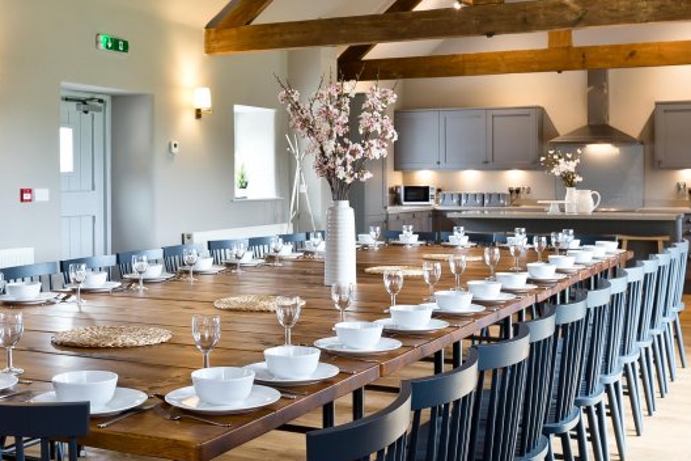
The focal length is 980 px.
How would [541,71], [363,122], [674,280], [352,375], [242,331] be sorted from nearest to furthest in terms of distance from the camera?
[352,375] → [242,331] → [363,122] → [674,280] → [541,71]

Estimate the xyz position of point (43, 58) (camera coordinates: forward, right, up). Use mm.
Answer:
(6652, -2086, 1189)

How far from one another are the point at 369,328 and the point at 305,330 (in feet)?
1.27

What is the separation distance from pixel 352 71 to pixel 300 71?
5.54ft

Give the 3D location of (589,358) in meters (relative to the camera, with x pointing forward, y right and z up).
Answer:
(3.81, 0.92, -0.48)

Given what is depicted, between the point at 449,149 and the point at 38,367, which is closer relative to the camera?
the point at 38,367

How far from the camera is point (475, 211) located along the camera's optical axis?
31.2ft

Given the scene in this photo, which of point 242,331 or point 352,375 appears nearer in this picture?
point 352,375

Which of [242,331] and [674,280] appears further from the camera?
[674,280]

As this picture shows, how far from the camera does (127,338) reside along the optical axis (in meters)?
2.95

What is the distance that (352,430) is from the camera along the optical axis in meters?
1.73

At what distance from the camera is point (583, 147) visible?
1145cm

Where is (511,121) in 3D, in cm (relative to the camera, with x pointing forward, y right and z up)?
(1168, 194, 130)

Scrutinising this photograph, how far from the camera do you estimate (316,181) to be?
1052 cm

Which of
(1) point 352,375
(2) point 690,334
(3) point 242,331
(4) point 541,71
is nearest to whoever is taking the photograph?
(1) point 352,375

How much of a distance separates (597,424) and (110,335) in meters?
2.13

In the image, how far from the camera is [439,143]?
12034 mm

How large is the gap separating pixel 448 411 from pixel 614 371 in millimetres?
2263

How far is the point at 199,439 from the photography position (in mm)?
1914

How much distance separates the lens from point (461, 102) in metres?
12.3

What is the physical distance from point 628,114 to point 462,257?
6.73 meters

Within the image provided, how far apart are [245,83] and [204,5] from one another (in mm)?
1131

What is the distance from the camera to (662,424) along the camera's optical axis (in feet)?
16.8
